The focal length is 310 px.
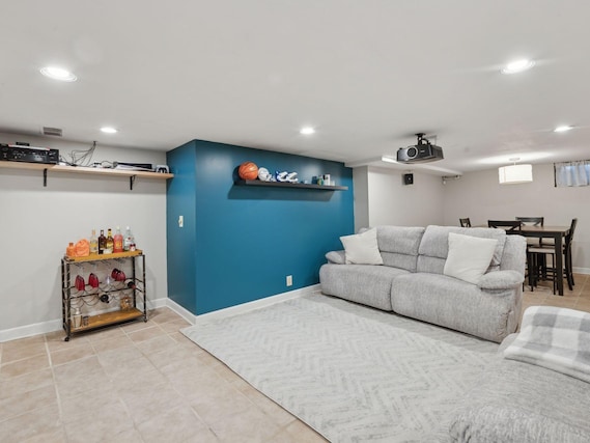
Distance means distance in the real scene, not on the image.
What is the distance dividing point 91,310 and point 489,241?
455 centimetres

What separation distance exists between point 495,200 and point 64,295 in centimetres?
772

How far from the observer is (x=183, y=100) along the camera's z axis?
7.74 ft

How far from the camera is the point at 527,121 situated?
309 cm

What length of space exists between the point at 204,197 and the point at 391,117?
218cm

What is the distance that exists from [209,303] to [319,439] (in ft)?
7.19

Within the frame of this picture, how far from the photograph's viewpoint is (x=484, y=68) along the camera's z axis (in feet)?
6.27

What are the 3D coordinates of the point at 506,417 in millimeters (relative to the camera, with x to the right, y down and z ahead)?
(755, 699, 1093)

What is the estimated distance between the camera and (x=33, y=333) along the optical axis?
10.8ft

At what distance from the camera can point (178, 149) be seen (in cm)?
388

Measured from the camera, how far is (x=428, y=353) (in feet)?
8.82

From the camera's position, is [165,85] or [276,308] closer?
[165,85]

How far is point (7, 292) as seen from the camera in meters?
3.18

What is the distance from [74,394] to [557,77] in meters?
4.00

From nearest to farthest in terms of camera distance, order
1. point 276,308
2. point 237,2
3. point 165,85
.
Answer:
point 237,2 < point 165,85 < point 276,308

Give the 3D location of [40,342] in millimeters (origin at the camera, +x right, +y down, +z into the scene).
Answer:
(-2527, 1207, 3105)

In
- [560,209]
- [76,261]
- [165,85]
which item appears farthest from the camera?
[560,209]

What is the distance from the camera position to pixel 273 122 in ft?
9.77

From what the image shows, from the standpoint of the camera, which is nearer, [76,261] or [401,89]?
[401,89]

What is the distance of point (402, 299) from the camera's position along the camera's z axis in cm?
351

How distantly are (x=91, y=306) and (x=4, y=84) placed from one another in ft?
8.39

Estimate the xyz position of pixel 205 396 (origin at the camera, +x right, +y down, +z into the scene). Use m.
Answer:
(-0.62, 1.23, 2.17)

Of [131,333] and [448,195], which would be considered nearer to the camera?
[131,333]
